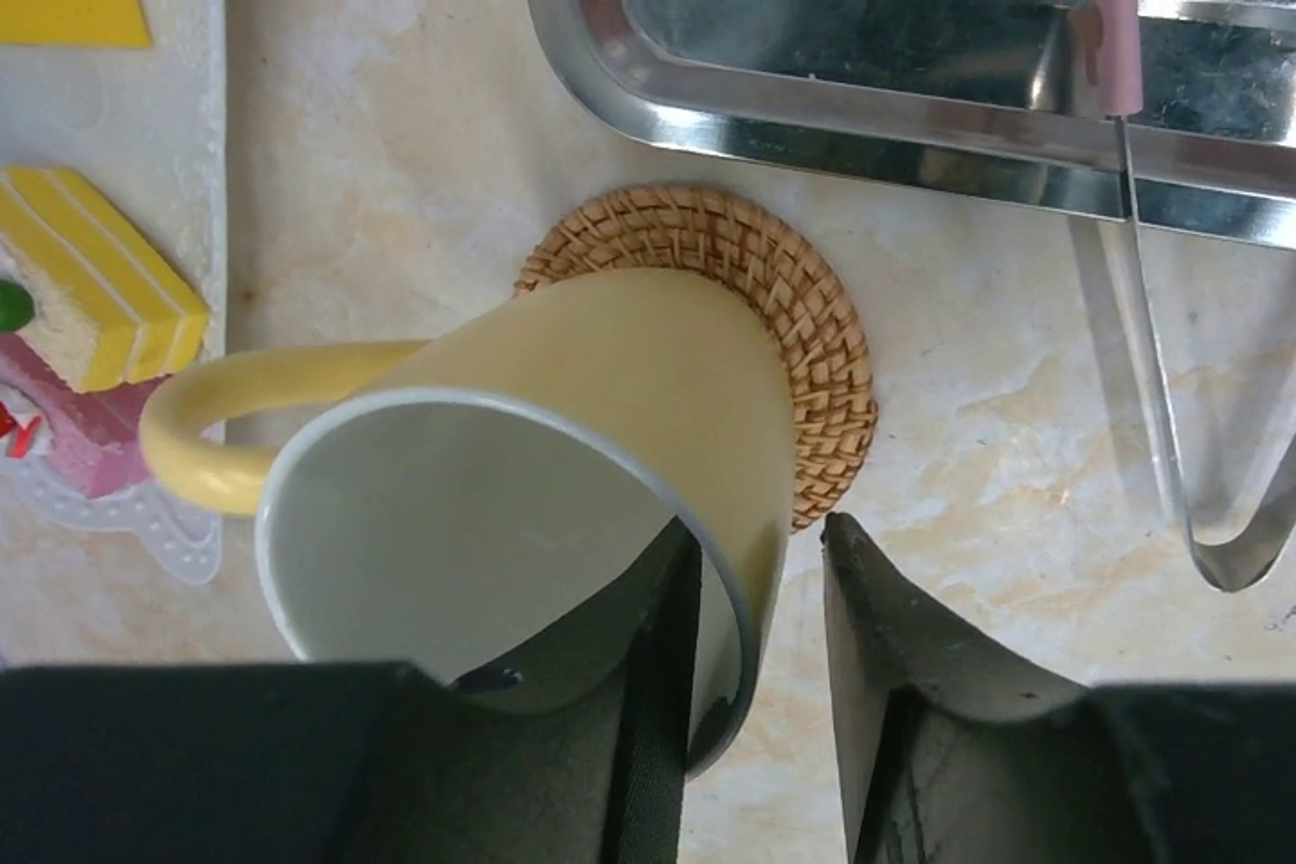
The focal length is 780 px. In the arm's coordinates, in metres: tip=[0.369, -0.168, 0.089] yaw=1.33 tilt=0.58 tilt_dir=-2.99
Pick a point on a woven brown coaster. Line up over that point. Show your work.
Woven brown coaster: at (814, 344)
Where the gripper would land: (821, 426)
Offset right in the picture: about -0.001 m
Offset up in the picture: about 0.022 m
Picture right, in the arm's axes = (cos(yaw), sin(yaw)) = (cos(1.33), sin(1.33)) = (0.238, 0.971)
Picture up, in the arm's axes = (-sin(yaw), cos(yaw)) = (-0.971, 0.238)
Move = offset right * picture right + offset up * picture up = -0.001 * (0.238, 0.971) + 0.022 * (-0.971, 0.238) = (-0.022, 0.004) m
Goal = tip + move = (0.369, -0.168) + (-0.022, 0.004) = (0.347, -0.164) m
Length of the move = sqrt((-0.022)^2 + 0.004^2) = 0.022 m
Lined up already (within 0.02 m)? 0.022 >= 0.02, so no
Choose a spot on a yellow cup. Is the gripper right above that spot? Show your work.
Yellow cup: at (530, 450)
Where the gripper would land: (821, 426)
Offset right in the picture: about -0.059 m
Offset up in the picture: about 0.005 m, ignoring height (the point only appears below the landing spot because of the viewpoint)
Picture right, in the arm's axes = (cos(yaw), sin(yaw)) = (cos(1.33), sin(1.33)) = (0.238, 0.971)
Picture up, in the arm's axes = (-sin(yaw), cos(yaw)) = (-0.971, 0.238)
Move = offset right * picture right + offset up * picture up = -0.059 * (0.238, 0.971) + 0.005 * (-0.971, 0.238) = (-0.019, -0.056) m
Goal = tip + move = (0.369, -0.168) + (-0.019, -0.056) = (0.350, -0.224) m
Length of the move = sqrt((-0.019)^2 + (-0.056)^2) = 0.059 m
Lined up (within 0.02 m)? 0.059 >= 0.02, so no
